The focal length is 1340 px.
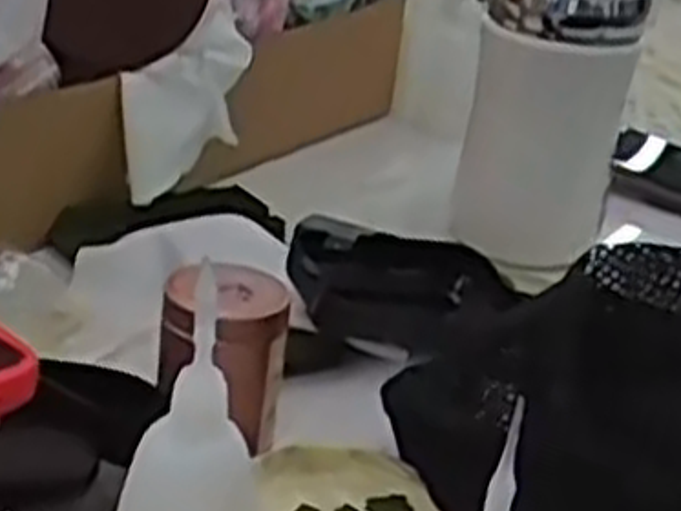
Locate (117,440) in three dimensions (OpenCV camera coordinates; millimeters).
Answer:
(-78, 65, 463)

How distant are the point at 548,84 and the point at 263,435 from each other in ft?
0.852

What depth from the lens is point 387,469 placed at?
0.482m

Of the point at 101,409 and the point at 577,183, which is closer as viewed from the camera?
the point at 101,409

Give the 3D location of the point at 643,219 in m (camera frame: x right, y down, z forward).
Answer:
(0.177, -0.020, 0.789)

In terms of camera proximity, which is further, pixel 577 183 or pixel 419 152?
pixel 419 152

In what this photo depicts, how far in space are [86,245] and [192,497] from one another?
0.239 m

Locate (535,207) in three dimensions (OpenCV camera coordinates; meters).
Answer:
(0.106, -0.026, 0.732)

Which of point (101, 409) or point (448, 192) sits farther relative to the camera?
point (448, 192)

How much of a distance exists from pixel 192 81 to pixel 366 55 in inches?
10.33

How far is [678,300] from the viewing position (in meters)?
0.458

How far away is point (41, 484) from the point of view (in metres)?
0.439

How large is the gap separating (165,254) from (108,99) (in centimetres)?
7.9

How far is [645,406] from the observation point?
1.363 feet

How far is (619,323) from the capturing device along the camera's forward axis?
0.453m

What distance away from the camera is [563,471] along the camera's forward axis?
41.9 centimetres

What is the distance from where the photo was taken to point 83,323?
569 mm

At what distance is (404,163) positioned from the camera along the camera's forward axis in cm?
78.4

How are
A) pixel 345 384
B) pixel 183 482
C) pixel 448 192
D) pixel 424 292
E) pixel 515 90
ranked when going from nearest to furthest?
pixel 183 482 < pixel 345 384 < pixel 424 292 < pixel 515 90 < pixel 448 192

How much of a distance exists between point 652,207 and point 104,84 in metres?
0.338

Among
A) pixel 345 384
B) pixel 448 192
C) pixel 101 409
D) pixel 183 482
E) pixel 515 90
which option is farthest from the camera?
pixel 448 192

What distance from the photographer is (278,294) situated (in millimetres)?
471

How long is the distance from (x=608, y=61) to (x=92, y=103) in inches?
9.53
